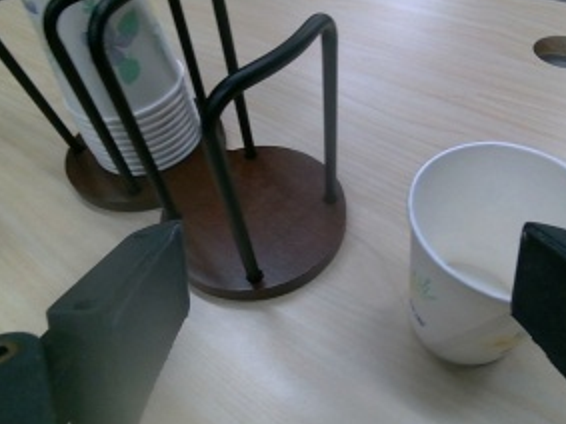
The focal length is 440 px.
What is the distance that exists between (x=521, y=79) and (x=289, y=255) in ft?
0.775

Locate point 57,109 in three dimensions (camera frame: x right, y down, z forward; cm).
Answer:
(-18.0, -8.3, 36.1)

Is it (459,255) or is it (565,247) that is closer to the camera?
(565,247)

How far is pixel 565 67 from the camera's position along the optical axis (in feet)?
1.084

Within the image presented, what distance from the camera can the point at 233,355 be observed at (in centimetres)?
21.0

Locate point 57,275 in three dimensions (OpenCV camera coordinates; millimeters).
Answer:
(-127, 36, 253)

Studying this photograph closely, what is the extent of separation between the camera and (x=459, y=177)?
17.9 centimetres

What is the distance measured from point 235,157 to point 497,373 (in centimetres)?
19.1

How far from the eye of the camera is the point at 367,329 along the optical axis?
0.209 m

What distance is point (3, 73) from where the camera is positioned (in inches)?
15.96

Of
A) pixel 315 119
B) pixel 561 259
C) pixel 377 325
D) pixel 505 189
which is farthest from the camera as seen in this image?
pixel 315 119

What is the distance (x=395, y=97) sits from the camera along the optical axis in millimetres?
324

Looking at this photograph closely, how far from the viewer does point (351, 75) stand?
34.7 cm

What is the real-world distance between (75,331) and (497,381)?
0.601 feet

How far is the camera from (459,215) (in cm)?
19.6

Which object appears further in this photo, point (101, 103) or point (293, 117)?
point (293, 117)

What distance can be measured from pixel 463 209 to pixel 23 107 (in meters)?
0.351

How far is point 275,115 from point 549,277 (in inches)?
10.37

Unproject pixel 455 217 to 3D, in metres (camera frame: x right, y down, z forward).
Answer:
(0.080, 0.002, 0.196)

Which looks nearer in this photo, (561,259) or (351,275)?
(561,259)

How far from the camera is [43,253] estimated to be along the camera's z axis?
265 mm

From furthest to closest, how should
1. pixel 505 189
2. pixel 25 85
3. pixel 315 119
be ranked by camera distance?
pixel 315 119
pixel 25 85
pixel 505 189

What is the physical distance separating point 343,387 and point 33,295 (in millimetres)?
175
